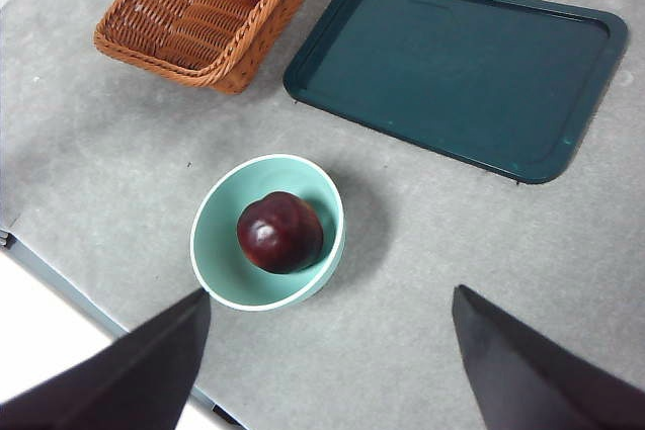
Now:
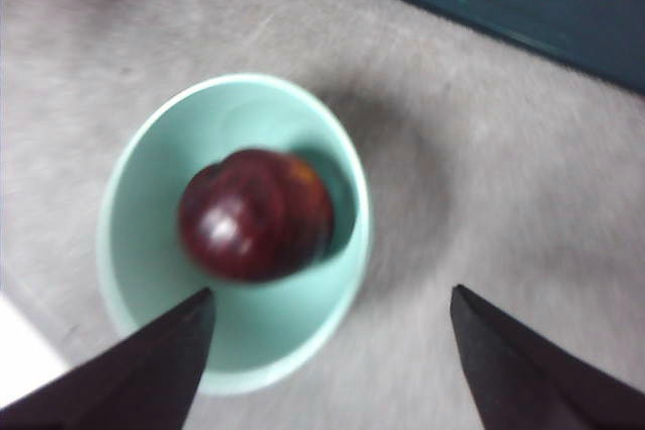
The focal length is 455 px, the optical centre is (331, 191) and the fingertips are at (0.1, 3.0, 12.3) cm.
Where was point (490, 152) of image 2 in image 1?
[408, 198]
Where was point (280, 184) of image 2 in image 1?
[296, 207]
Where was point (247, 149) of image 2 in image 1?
[277, 191]
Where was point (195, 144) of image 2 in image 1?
[243, 195]
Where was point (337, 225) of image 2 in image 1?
[325, 241]
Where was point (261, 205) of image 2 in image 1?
[286, 217]
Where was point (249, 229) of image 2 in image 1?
[278, 229]
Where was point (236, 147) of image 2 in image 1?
[270, 192]
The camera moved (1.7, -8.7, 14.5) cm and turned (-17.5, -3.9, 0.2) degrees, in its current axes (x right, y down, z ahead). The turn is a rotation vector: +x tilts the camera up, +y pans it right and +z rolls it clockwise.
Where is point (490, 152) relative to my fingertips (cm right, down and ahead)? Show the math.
Same point in image 1: (408, 198)
Lens distortion: small
Corrected for the turn = (408, 198) rotated by (17.5, 3.9, -0.2) degrees = (444, 54)
Shift in y = 54 - 152 = -98 px
Pixels from centre = 54 - 191 = -137 px
Depth = (focal length * move down - pixels from centre * move ahead) / shift = (455 * (-8.7) - (-137) * 14.5) / (-98) = (-3958.5 - (-1986.5)) / (-98) = -1972 / (-98) = 20.1 cm
Right of the camera = (x - centre x) * depth / focal length = (490 - 331) * 20.1 / 455 = 7.0 cm
Down from the camera = (y - centre y) * depth / focal length = (152 - 191) * 20.1 / 455 = -1.7 cm
From the fingertips = (right, down, depth) - fingertips = (7.0, -1.7, 20.1) - (0.1, 3.0, 12.3) = (6.9, -4.7, 7.8) cm
Between the fingers? no
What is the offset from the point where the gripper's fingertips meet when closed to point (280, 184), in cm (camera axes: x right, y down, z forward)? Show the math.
Same point in image 1: (296, 207)
Lens distortion: small
Corrected for the turn = (296, 207) rotated by (17.5, 3.9, -0.2) degrees = (326, 65)
Shift in y = 65 - 184 = -119 px
Pixels from centre = 65 - 191 = -126 px
Depth = (focal length * move down - pixels from centre * move ahead) / shift = (455 * (-8.7) - (-126) * 14.5) / (-119) = (-3958.5 - (-1827)) / (-119) = -2131.5 / (-119) = 17.9 cm
Right of the camera = (x - centre x) * depth / focal length = (280 - 331) * 17.9 / 455 = -2.0 cm
Down from the camera = (y - centre y) * depth / focal length = (184 - 191) * 17.9 / 455 = -0.3 cm
From the fingertips = (right, down, depth) - fingertips = (-2.0, -0.3, 17.9) - (0.1, 3.0, 12.3) = (-2.1, -3.3, 5.6) cm
Between the fingers? no
